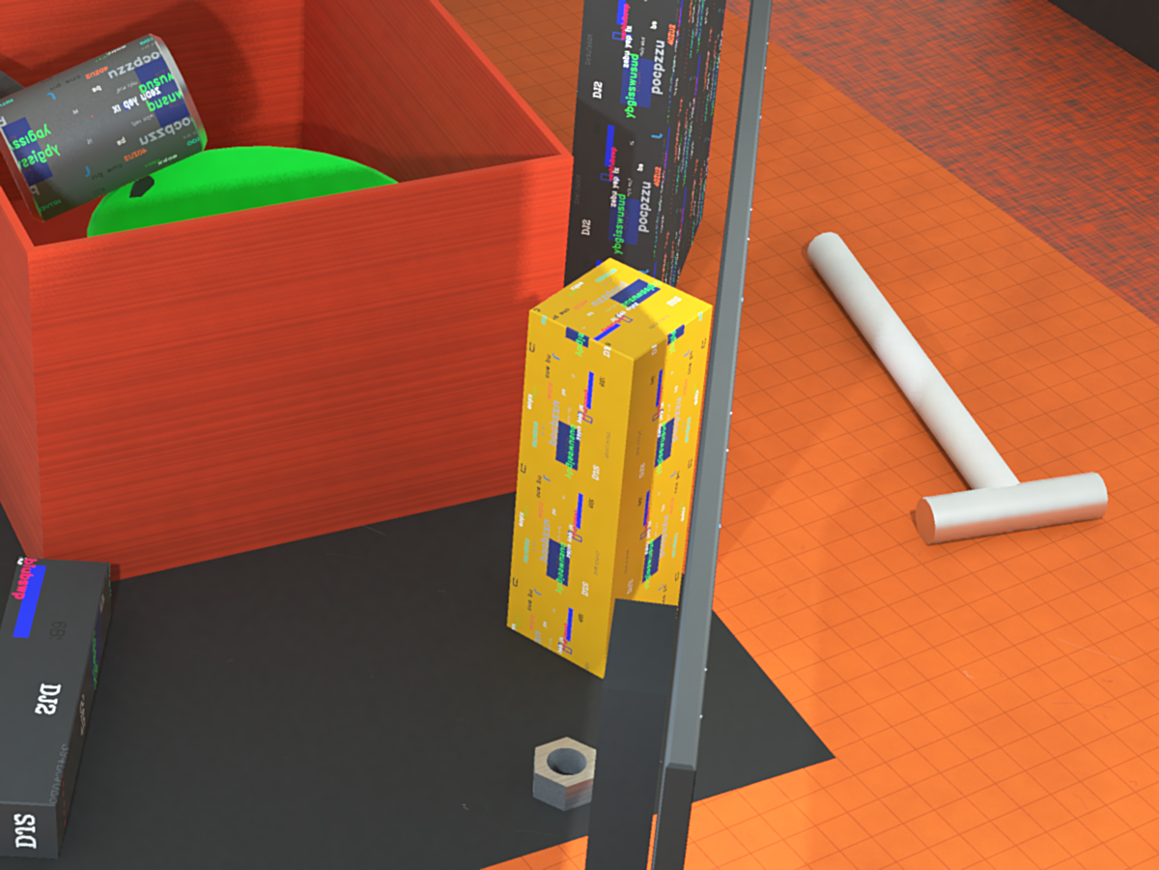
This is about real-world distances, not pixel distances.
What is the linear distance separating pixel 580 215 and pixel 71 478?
366 mm

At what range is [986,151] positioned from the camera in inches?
153.00

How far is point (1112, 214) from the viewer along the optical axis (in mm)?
3773

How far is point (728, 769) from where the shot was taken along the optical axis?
1.461 metres

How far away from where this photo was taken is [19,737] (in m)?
1.391

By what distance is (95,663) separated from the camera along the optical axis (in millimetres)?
1471

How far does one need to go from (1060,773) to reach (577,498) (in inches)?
11.47

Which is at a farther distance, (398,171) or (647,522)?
(398,171)

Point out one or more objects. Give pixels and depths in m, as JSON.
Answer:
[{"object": "box", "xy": [605, 455], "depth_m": 1.433}]

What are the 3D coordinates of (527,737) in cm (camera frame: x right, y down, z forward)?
(-2.7, 15.7, 147.1)

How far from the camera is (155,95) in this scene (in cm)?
161.2

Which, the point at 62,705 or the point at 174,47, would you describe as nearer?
the point at 62,705

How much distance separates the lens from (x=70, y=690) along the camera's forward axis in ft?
4.661

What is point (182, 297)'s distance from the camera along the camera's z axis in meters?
1.462

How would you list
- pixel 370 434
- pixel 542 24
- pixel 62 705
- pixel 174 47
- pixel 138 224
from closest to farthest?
pixel 62 705
pixel 370 434
pixel 138 224
pixel 174 47
pixel 542 24

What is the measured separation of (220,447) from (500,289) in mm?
175

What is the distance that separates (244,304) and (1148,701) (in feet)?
1.739

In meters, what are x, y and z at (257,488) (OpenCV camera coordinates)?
(-0.177, 0.030, 1.557)
